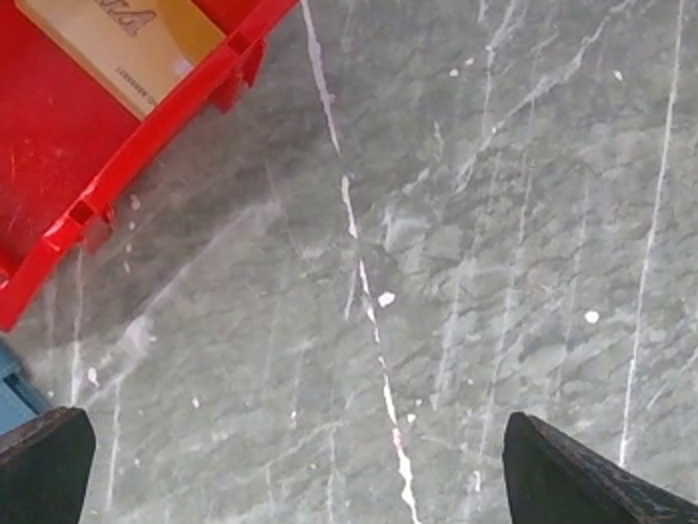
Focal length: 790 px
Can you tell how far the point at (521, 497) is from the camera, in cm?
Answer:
The point at (521, 497) sits about 13.6 cm away.
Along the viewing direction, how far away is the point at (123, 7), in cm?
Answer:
36.5 cm.
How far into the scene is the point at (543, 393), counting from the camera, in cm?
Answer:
It's 40.4 cm away.
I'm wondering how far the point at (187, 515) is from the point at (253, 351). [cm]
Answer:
Looks like 8.3 cm.
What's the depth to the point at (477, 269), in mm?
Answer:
Looks like 403 mm.
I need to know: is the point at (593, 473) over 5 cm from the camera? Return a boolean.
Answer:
True
